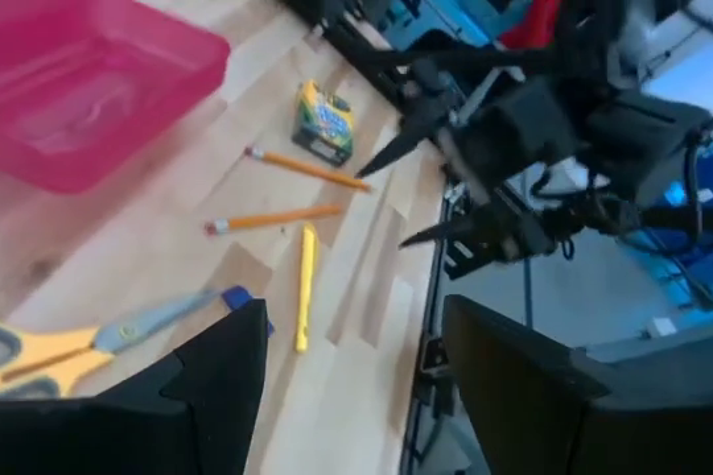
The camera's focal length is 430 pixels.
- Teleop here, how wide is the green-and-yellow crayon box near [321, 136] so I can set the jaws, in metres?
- Probably around 0.079 m.
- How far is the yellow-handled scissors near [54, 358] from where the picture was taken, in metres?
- The camera is 0.258 m from the yellow-handled scissors near [54, 358].
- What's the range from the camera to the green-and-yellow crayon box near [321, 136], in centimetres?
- 50.3 cm from the camera.
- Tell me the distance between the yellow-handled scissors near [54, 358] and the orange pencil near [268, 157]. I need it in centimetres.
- That's roughly 28.3 cm.
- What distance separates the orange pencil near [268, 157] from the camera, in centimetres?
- Roughly 46.3 cm from the viewpoint.
